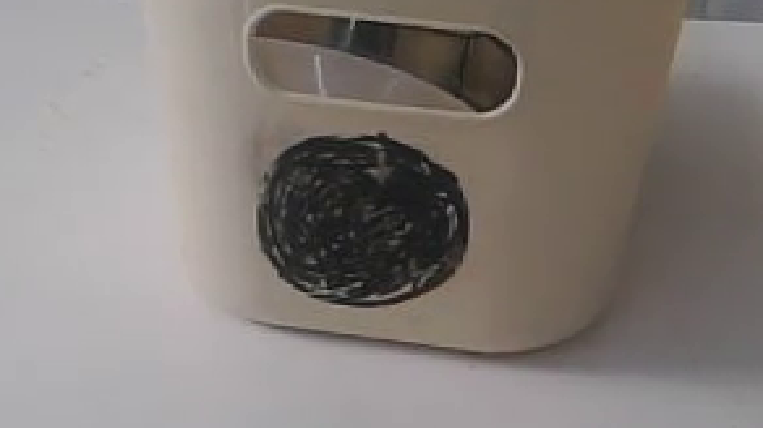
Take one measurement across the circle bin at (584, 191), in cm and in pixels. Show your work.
Actual size ≈ 15.4 cm
Edge pixels: (160, 75), (670, 75)
Apparent size = 670 - 160 = 510 px
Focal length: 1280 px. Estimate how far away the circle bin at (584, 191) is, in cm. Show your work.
Depth = focal length × actual size / apparent size = 1280 × 15.4 / 510 = 38.7 cm
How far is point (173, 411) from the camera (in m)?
0.405
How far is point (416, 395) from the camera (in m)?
0.417
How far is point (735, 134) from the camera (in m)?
0.590
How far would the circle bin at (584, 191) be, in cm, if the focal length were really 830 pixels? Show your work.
Depth = focal length × actual size / apparent size = 830 × 15.4 / 510 = 25.1 cm
